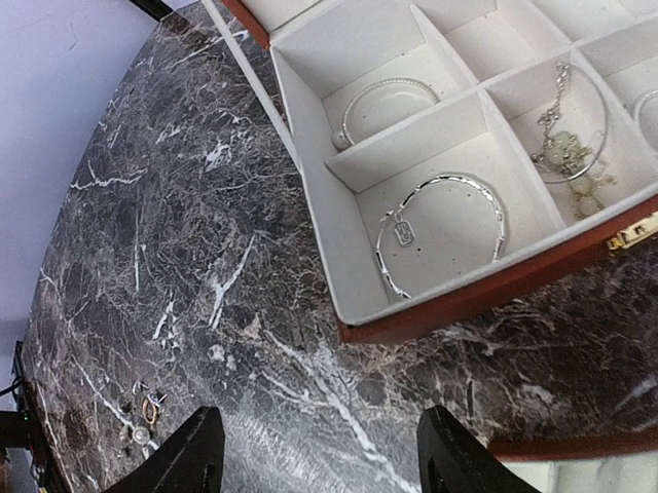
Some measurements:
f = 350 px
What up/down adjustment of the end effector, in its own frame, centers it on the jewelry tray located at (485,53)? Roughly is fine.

12 cm up

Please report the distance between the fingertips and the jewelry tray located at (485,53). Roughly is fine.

approx 21 cm

